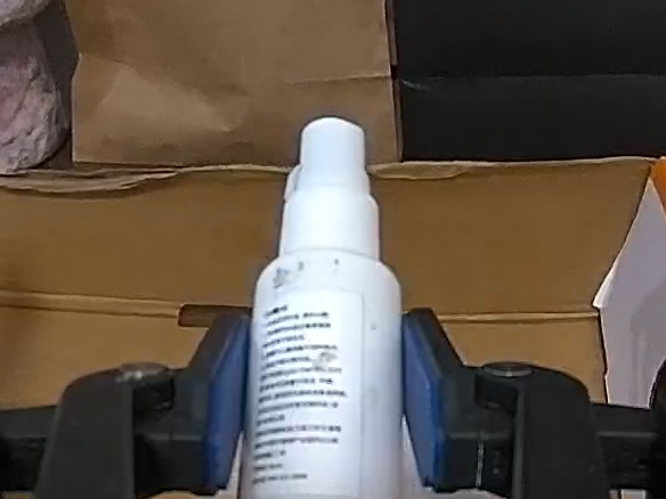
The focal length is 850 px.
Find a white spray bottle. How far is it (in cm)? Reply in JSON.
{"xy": [324, 386], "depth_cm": 12.3}
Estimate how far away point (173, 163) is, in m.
0.483
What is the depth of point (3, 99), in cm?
49.1
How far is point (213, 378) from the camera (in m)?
0.110
